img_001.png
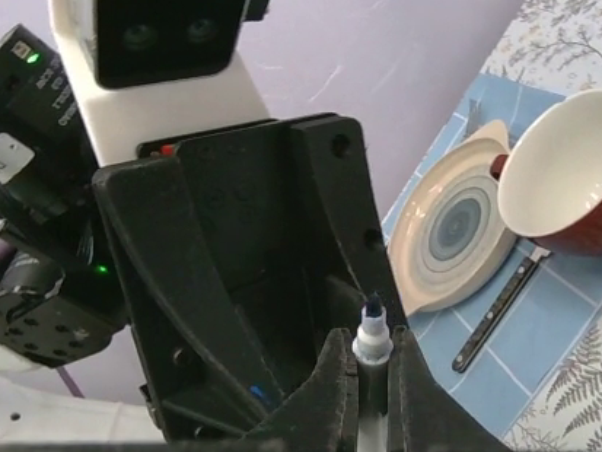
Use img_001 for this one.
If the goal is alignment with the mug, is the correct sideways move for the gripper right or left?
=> right
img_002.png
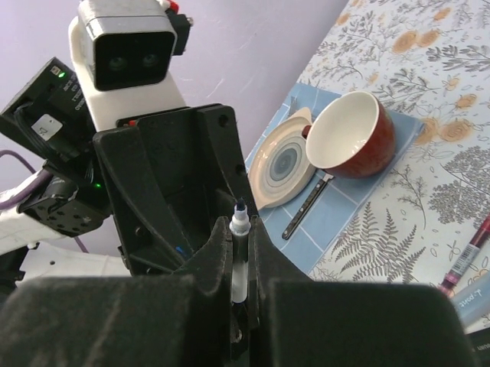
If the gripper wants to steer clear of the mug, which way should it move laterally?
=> left
